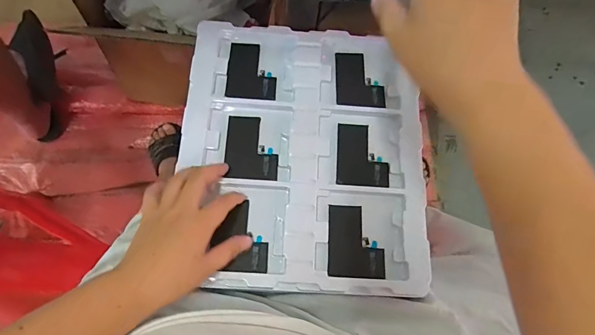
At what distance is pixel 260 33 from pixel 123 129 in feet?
2.221

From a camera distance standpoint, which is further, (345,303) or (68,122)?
(68,122)

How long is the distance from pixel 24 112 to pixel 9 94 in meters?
0.067

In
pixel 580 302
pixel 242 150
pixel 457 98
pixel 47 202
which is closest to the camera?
pixel 580 302

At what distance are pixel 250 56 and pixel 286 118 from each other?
0.320 feet

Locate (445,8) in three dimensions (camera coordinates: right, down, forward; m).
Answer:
(0.085, -0.091, 0.221)

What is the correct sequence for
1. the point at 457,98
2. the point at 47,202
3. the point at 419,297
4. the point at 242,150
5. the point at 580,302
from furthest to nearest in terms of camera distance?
the point at 47,202 > the point at 242,150 > the point at 419,297 > the point at 457,98 > the point at 580,302

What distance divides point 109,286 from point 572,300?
1.021 ft

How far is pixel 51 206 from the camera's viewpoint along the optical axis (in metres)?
0.963

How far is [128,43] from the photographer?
0.850m

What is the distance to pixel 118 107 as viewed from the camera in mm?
1005

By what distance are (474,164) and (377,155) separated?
0.213 meters

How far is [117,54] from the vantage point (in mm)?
869

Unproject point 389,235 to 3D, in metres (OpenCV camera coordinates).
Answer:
(0.101, 0.075, 0.423)

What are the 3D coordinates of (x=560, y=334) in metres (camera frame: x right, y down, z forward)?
(0.136, 0.086, 0.199)

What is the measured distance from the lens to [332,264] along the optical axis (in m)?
0.408

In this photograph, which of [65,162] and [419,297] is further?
[65,162]

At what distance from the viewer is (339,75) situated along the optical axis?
0.485 metres

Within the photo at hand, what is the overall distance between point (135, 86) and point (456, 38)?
878mm

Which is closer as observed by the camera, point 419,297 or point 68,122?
point 419,297

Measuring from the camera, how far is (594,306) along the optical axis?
189 millimetres

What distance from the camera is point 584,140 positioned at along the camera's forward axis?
1140 mm

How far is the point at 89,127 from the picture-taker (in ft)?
3.388
